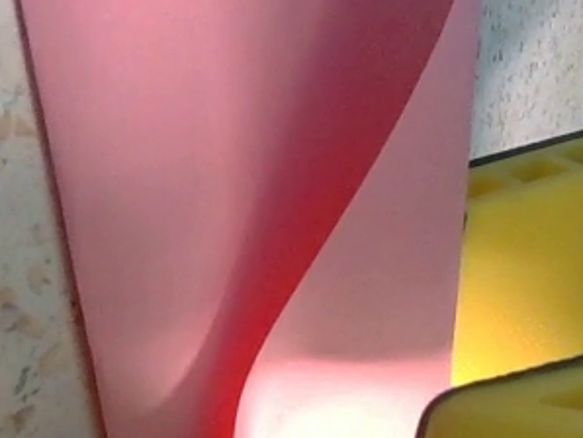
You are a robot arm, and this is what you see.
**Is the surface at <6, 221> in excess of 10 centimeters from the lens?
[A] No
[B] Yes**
A

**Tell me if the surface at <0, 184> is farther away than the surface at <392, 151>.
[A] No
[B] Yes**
A

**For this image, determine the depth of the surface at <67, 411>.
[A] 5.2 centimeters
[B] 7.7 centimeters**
B

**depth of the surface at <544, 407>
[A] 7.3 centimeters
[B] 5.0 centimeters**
A

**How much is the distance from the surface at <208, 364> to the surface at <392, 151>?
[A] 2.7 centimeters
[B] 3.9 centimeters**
B

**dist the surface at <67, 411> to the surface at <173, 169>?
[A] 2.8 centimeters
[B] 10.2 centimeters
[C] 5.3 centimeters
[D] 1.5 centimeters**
A

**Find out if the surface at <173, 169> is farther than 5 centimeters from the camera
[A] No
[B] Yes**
B

